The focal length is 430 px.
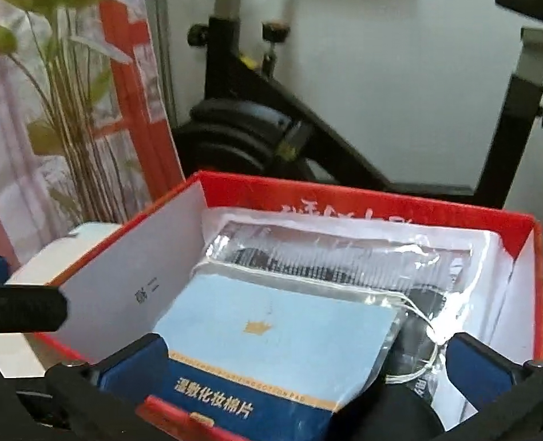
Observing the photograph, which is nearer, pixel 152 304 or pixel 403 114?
pixel 152 304

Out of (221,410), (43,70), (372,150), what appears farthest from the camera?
(372,150)

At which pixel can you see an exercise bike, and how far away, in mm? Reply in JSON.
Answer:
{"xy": [329, 143], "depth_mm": 823}

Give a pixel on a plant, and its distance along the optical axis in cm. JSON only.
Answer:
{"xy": [42, 8], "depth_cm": 50.6}

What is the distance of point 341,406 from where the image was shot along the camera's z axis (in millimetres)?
210

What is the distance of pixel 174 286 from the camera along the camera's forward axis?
0.379m

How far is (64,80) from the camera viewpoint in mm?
576

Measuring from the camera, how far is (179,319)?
30.7cm

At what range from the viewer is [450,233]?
0.918 ft

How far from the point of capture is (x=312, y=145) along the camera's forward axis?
0.840 m

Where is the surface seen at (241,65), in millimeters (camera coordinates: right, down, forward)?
(-64, -309, 813)

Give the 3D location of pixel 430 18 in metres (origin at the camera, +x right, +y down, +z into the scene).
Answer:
(0.354, -0.468, 0.853)

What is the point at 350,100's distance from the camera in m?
1.042

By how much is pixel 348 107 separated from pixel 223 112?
0.355 metres

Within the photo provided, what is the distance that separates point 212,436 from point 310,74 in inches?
40.09

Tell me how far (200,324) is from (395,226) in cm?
15.8

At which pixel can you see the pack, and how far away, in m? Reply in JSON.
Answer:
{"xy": [270, 345], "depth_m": 0.259}

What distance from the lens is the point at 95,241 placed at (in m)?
0.586

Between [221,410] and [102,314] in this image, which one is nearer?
[221,410]

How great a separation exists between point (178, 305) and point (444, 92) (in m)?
0.850
